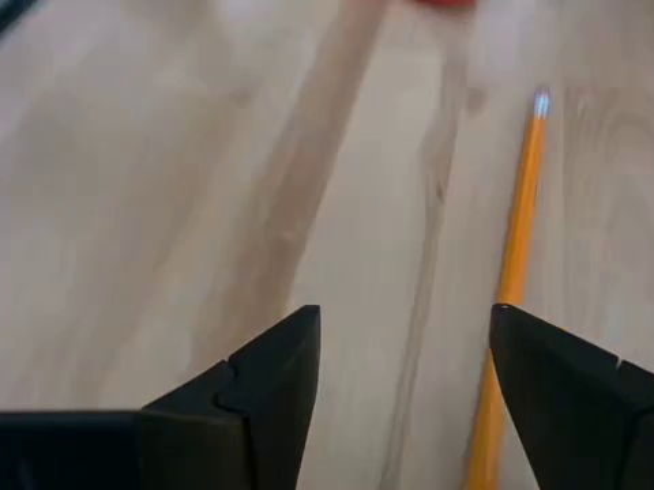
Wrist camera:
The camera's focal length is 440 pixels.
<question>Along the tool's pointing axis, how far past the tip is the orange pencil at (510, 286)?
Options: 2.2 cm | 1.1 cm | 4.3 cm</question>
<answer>4.3 cm</answer>
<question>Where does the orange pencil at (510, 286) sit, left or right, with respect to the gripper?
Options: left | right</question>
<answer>right</answer>
